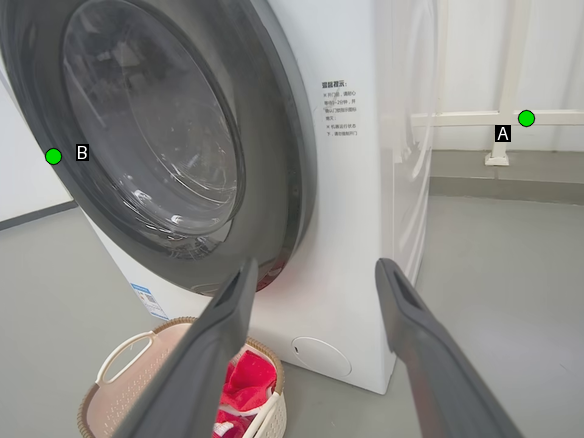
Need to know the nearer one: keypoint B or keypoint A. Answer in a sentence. Keypoint B is nearer the lens.
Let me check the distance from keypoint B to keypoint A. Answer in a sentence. It's about 1249 mm.
